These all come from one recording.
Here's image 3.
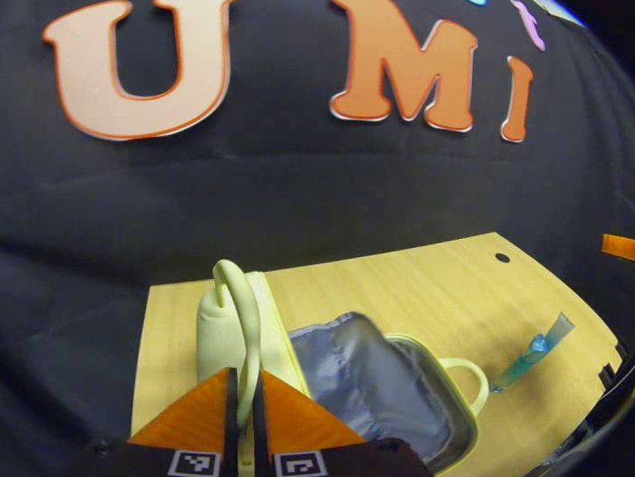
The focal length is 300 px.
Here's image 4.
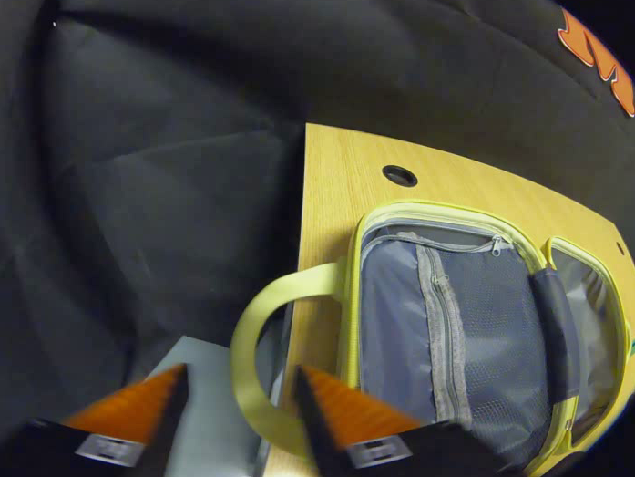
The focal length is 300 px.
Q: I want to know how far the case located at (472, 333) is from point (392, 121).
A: around 38.3 cm
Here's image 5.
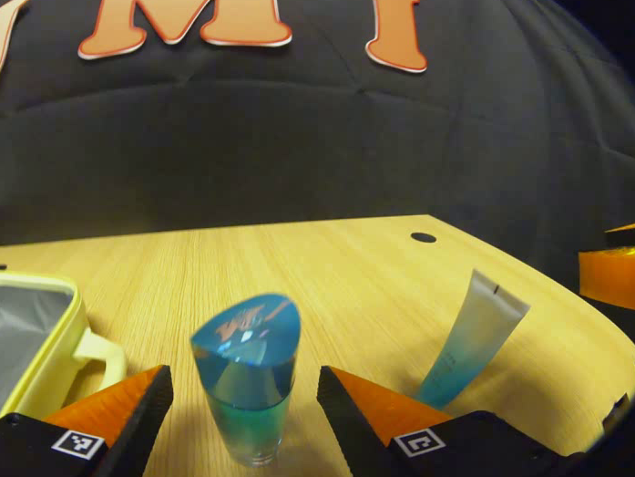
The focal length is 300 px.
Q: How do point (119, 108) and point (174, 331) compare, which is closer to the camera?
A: point (174, 331)
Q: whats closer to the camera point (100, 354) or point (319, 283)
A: point (100, 354)
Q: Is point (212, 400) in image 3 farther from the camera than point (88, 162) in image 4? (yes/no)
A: no
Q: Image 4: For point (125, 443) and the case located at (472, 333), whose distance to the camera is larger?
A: the case located at (472, 333)
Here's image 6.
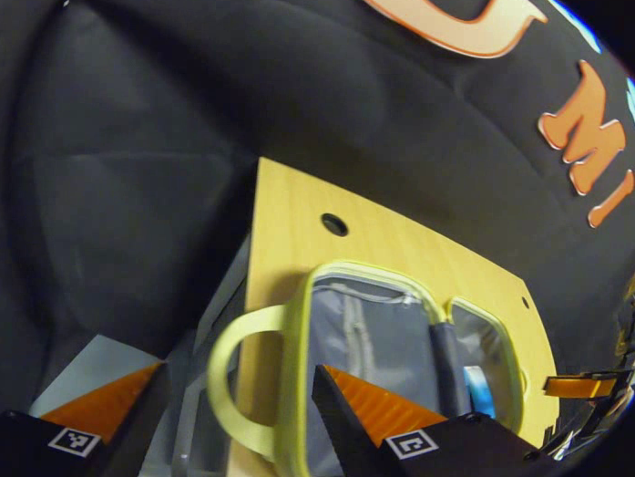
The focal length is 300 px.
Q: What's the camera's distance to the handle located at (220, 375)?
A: around 18.4 cm
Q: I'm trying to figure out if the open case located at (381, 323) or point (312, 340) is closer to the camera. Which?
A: point (312, 340)
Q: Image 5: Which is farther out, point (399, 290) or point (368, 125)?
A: point (368, 125)
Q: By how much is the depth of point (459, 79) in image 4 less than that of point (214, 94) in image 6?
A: 5.2 cm
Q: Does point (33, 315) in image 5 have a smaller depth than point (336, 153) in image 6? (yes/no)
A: yes
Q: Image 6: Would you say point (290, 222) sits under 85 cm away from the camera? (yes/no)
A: yes
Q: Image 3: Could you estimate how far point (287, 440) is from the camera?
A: around 7.6 cm
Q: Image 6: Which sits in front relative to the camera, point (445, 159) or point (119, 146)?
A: point (119, 146)
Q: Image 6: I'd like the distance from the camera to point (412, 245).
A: around 62.8 cm
